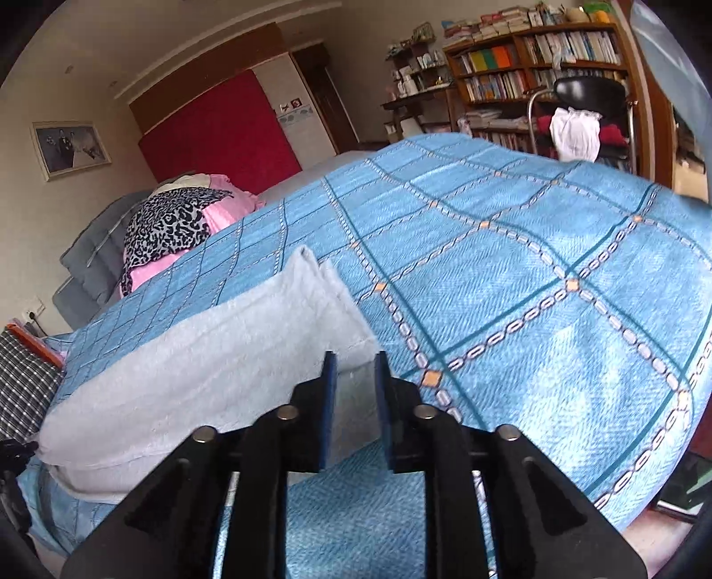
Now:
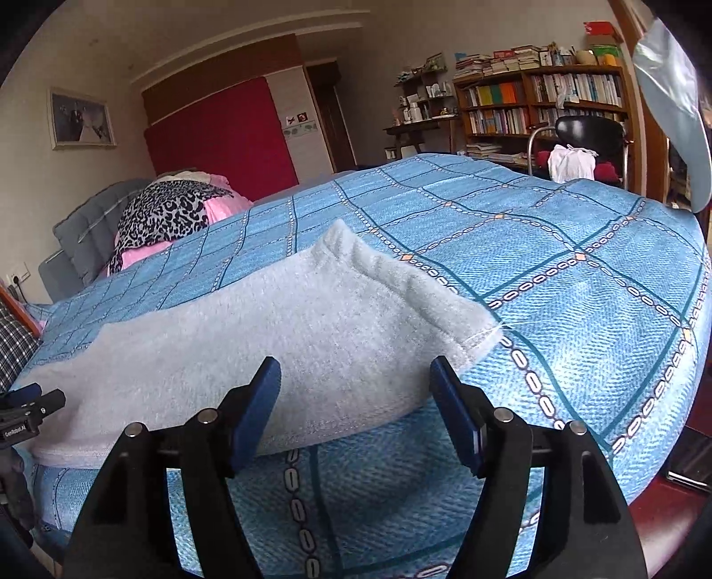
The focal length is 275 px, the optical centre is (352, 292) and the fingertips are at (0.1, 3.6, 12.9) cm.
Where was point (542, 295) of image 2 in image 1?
[512, 351]
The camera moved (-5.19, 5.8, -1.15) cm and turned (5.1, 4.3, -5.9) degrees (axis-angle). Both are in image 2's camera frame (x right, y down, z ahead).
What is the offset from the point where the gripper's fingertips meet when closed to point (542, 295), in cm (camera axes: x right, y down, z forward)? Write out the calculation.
Same point in image 1: (512, 351)
Lens distortion: too large to triangulate
Depth by eye ≈ 16.4 cm
Right of the camera ≈ 13.7 cm
Down from the camera ≈ 0.2 cm
Offset = (right, down, depth) − fingertips = (13.7, 0.2, 16.4) − (0.1, 3.6, 12.9) = (13.6, -3.4, 3.5) cm
Between the fingers? no
